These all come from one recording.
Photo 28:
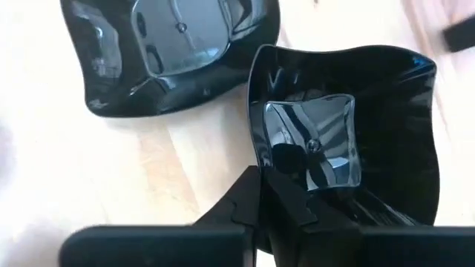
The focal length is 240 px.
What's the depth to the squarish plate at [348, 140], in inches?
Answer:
~5.0 inches
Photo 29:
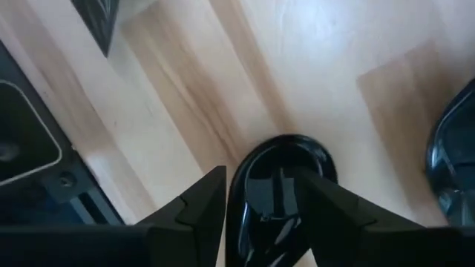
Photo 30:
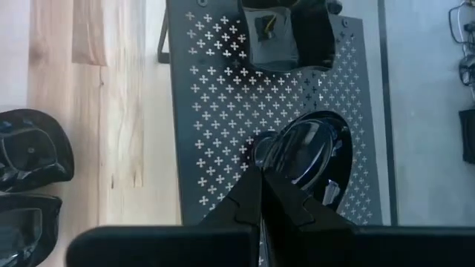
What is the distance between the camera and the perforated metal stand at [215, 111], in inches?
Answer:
~8.4 inches
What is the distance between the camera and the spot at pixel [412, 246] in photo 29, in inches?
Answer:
~1.7 inches
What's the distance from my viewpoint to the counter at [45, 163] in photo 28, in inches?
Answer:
~4.8 inches
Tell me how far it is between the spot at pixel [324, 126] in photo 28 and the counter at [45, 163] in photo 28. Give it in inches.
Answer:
~5.7 inches
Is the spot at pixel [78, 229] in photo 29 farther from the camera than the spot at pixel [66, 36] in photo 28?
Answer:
No
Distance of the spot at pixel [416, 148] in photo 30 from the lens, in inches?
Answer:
~69.4 inches
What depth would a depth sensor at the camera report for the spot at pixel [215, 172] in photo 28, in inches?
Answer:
~5.2 inches
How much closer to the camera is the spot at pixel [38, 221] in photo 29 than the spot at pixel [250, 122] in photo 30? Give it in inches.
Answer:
3.7 inches
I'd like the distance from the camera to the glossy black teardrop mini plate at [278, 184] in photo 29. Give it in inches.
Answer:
~4.6 inches
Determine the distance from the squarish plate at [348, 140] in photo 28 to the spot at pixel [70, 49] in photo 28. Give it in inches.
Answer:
~6.0 inches
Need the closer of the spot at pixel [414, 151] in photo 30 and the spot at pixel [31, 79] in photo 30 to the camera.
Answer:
The spot at pixel [31, 79] in photo 30
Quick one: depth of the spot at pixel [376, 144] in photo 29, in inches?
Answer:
~4.6 inches
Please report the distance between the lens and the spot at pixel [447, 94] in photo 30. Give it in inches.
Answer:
~75.9 inches
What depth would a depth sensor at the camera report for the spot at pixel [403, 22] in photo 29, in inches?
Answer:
~4.1 inches
